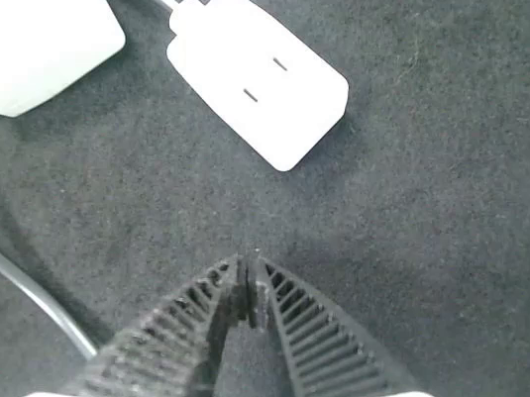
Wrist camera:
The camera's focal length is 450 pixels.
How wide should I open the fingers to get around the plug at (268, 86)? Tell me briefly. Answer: I'd estimate 3.0 centimetres.
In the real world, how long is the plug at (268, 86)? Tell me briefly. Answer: Approximately 5.5 centimetres.
